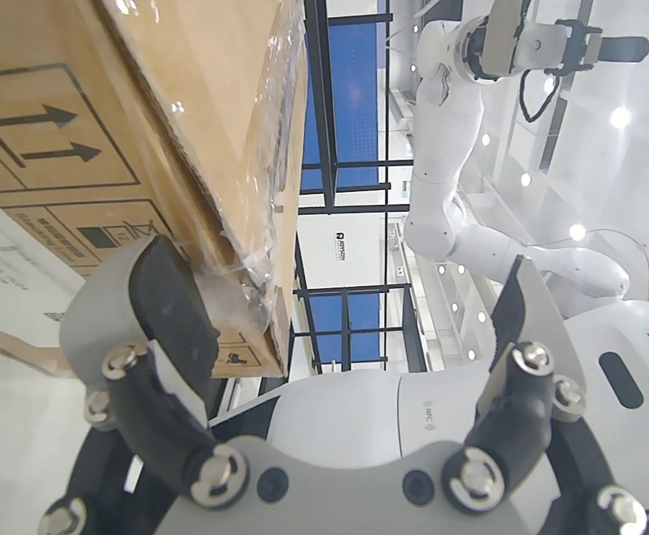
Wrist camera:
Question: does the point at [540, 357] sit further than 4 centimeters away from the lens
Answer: yep

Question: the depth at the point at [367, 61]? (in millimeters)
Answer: about 2519 millimeters

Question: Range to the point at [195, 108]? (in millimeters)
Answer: about 84 millimeters

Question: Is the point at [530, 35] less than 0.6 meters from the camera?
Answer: yep

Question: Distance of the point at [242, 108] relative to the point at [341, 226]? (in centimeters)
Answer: about 340.1 centimeters

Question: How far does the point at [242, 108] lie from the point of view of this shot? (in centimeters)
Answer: about 11.9 centimeters

